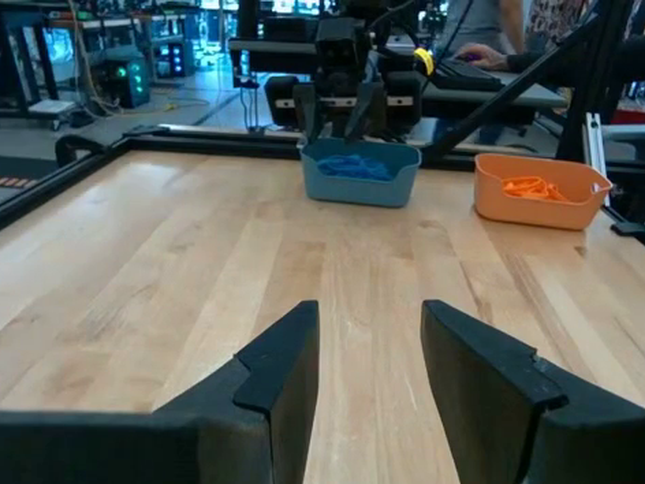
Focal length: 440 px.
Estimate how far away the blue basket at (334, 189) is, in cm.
56.0
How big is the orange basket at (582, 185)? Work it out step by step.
Physical span ≈ 14.4 cm
Edges: (475, 184), (603, 199)
Span in the image = √((603 − 475)² + (199 − 184)²) = 129 px
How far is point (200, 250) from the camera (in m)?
0.455
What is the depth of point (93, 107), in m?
4.087
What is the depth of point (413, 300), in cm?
39.6
